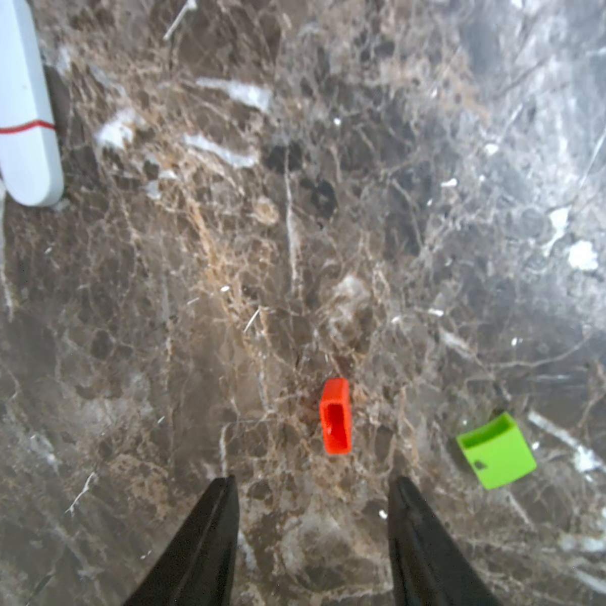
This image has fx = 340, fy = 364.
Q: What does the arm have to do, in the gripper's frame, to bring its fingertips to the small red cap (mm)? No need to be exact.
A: 9 mm right, 3 mm up and 25 mm forward
